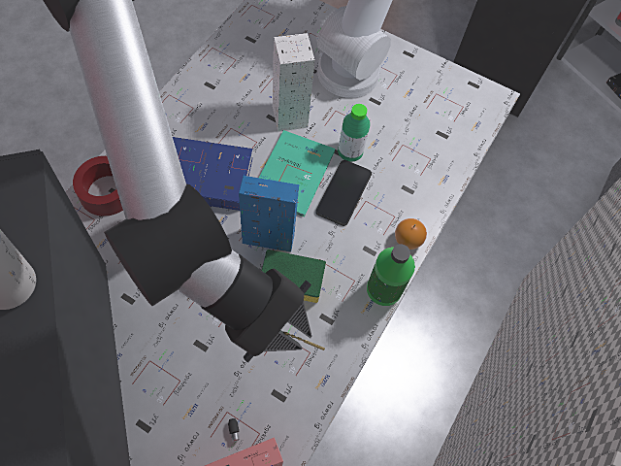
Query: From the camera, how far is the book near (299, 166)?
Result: 1.28 meters
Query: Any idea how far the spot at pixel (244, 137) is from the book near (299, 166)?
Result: 0.14 meters
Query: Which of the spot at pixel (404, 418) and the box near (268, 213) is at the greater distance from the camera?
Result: the spot at pixel (404, 418)
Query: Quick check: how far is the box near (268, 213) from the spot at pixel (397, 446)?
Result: 0.98 meters
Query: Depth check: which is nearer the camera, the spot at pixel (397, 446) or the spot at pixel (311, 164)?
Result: the spot at pixel (311, 164)
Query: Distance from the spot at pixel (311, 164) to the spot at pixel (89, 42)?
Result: 0.72 meters
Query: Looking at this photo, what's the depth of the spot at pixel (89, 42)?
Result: 0.60 meters
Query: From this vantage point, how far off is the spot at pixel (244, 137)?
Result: 1.32 meters
